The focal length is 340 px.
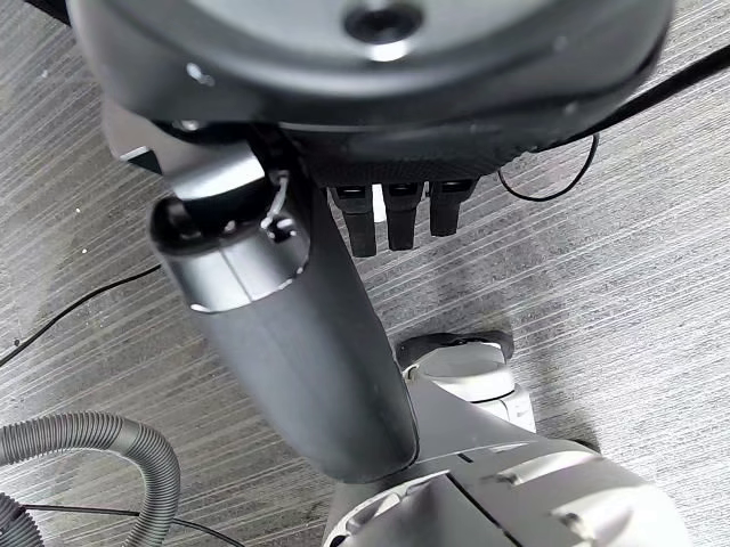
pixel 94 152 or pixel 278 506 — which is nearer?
pixel 278 506

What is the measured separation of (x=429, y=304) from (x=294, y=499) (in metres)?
0.470

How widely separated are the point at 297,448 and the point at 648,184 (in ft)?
2.213

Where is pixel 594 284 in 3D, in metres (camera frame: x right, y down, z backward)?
(0.372, 0.000, -0.555)

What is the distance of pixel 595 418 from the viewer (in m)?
0.550

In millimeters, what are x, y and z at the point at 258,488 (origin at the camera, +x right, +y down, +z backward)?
(-216, 419, -709)

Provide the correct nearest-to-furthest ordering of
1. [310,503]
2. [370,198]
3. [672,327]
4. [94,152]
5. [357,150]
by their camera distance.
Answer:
[357,150], [370,198], [672,327], [310,503], [94,152]

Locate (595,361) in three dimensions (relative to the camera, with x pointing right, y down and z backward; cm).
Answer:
(37.2, 12.4, -55.2)

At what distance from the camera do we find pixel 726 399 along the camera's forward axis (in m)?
0.501

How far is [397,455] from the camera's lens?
4.14 inches

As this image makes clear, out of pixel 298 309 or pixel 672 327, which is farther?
pixel 672 327

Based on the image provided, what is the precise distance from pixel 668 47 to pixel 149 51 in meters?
0.791

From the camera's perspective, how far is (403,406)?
4.03 inches

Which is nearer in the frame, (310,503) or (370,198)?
(370,198)

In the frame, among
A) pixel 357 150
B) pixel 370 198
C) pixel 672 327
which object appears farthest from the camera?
pixel 672 327

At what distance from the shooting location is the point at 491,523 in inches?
4.94

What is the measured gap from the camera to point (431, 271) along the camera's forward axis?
2.043 ft

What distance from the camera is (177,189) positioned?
60 millimetres

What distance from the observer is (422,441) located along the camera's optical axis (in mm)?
185

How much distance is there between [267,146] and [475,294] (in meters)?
0.581

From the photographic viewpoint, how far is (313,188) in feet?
0.236

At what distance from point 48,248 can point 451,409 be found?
1118 mm

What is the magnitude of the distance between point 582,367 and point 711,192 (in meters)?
0.325
